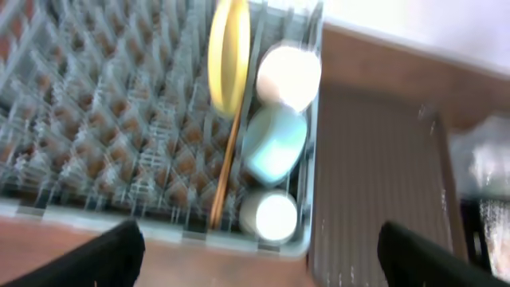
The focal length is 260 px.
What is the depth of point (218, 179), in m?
0.43
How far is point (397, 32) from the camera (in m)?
0.61
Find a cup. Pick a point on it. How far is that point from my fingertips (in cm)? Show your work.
Where the fingertips would meet: at (254, 235), depth ≈ 9.5 cm
Cup: at (269, 215), depth ≈ 34.0 cm
Forward = object depth - fingertip depth = 34.0 - 9.5 = 24.5 cm
Right of the fingertips ≈ 1.8 cm
Down from the fingertips ≈ 6.0 cm
Total distance = sqrt(forward^2 + right^2 + down^2) = sqrt(24.5^2 + 1.8^2 + 6.0^2) = 25.3 cm
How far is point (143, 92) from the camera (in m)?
0.46
